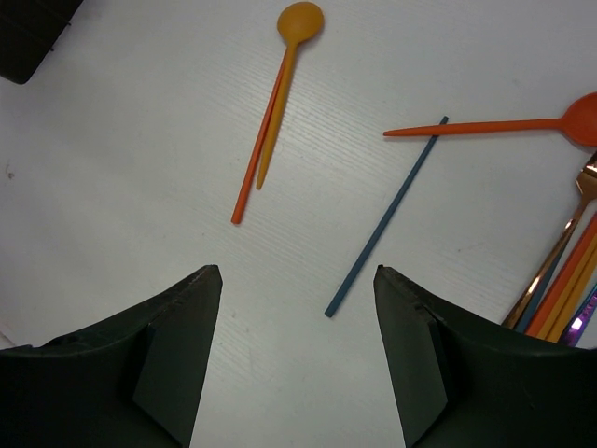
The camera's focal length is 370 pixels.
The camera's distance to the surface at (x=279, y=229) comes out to thirty-one centimetres.
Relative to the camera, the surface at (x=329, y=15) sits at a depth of thirty-three centimetres.
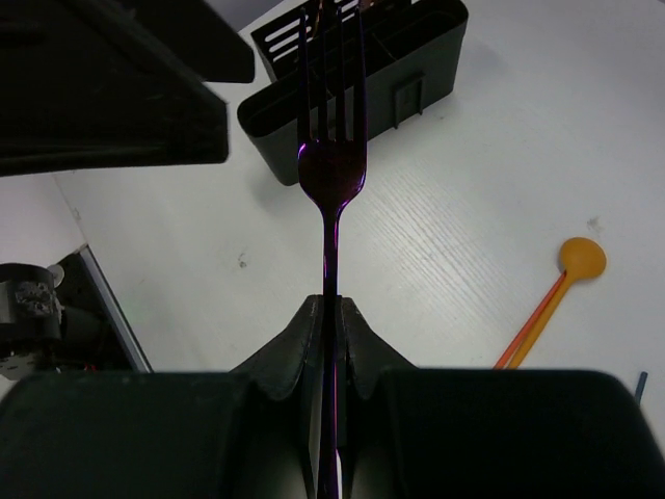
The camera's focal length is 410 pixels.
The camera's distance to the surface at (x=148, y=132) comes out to eight centimetres.
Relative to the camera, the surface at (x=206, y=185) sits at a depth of forty-eight centimetres.
